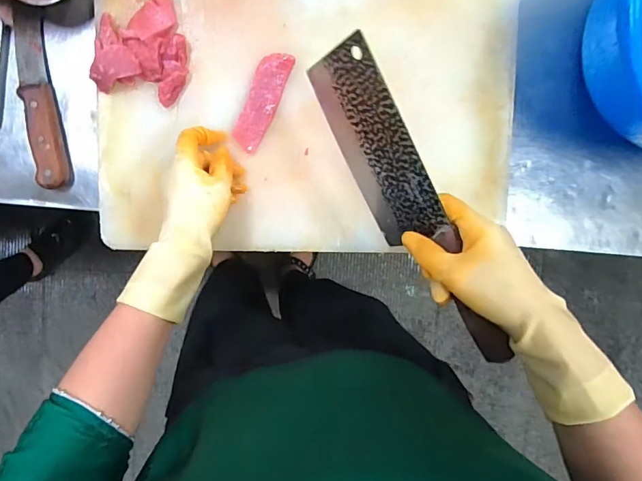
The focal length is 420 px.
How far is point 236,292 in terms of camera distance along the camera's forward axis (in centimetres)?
69.8

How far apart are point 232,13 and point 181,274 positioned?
28.5 centimetres

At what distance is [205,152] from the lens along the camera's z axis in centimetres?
41.8

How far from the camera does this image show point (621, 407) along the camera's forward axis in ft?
1.062

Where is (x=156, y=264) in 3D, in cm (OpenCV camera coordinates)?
(-14.0, 2.0, 34.3)

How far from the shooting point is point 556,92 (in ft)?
1.637

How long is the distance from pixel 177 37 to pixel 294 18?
125 mm

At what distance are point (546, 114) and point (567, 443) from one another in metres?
0.332

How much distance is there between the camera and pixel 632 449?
0.323m

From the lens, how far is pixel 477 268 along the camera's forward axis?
0.352 meters

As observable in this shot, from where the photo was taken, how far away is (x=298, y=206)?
0.472 m

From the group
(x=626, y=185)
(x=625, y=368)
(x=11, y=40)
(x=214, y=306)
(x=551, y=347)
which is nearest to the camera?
(x=551, y=347)

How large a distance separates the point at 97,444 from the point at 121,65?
34.2 cm

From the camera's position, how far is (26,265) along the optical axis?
1039 mm

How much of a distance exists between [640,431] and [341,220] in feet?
0.936

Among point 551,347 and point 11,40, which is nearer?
point 551,347

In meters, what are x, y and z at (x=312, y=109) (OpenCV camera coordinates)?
(-0.012, -0.143, 0.451)

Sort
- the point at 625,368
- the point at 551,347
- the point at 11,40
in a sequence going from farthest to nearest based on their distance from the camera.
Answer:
the point at 625,368
the point at 11,40
the point at 551,347

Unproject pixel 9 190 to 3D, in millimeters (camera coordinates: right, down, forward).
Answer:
(-363, -58, 444)

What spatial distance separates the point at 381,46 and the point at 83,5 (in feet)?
1.114

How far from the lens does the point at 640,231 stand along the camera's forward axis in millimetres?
539

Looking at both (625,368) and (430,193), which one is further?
(625,368)

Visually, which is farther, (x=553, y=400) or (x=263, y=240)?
(x=263, y=240)
